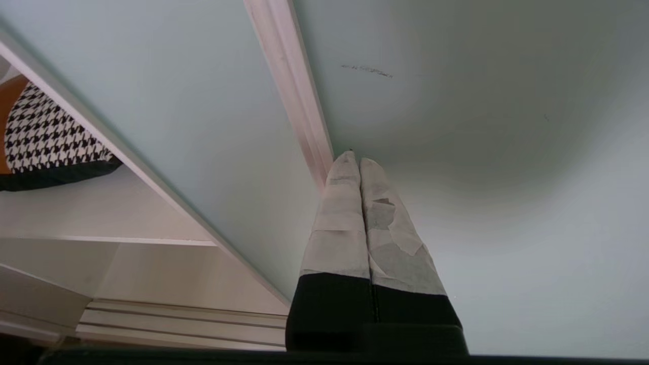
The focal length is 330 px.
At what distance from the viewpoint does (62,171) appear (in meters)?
0.529

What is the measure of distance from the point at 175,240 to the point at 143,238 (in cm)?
5.7

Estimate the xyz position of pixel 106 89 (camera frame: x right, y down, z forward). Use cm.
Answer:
(-11.0, -4.8, 16.2)

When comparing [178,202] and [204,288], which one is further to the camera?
[204,288]

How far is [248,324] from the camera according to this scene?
0.887m

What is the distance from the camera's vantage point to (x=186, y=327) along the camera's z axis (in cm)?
90.9

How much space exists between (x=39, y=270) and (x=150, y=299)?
282 mm

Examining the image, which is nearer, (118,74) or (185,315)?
(118,74)

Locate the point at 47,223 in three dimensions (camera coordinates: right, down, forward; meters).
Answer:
(-0.487, 0.067, 0.566)

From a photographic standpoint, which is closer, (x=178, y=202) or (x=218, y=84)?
(x=218, y=84)

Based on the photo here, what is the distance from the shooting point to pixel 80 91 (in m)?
0.164

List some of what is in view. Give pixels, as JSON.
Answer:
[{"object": "frosted glass", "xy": [481, 127]}]

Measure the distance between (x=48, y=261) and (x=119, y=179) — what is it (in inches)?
19.82

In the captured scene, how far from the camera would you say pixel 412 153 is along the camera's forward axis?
0.582 feet

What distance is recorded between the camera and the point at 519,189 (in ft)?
0.644

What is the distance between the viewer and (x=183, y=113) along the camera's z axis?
0.179 meters

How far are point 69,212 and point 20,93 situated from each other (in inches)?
8.82

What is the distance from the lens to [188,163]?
21.9 centimetres
